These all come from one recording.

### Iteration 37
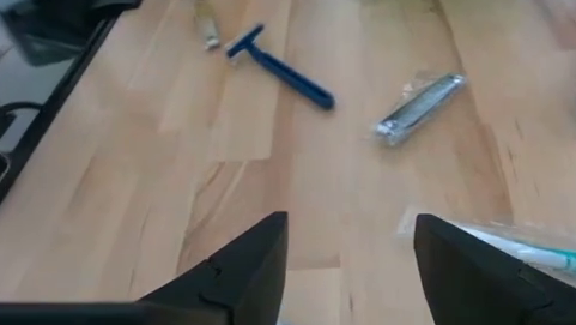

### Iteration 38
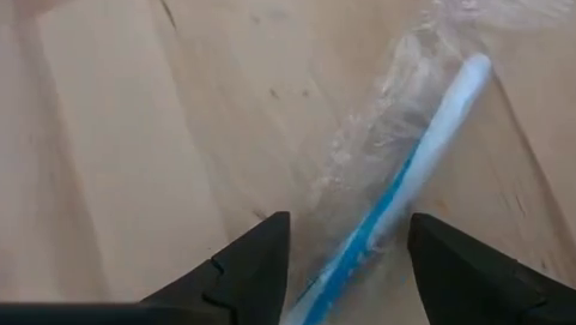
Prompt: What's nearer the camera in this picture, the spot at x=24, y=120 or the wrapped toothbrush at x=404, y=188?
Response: The wrapped toothbrush at x=404, y=188, by the look of it.

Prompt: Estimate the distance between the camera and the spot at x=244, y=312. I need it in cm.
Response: It's roughly 6.5 centimeters from the lens.

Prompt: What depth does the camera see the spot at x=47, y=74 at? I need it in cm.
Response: I'd say 13.8 centimeters.

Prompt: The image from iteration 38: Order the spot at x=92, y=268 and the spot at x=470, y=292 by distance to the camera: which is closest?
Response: The spot at x=470, y=292 is nearer.

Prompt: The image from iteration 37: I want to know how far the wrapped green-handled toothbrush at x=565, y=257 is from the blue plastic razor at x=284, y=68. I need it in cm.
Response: About 22.2 centimeters apart.

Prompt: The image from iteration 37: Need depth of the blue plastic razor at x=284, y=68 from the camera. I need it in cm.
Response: The depth is 30.4 centimeters.

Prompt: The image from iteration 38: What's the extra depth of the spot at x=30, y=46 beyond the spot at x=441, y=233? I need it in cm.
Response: My estimate is 5.3 centimeters.

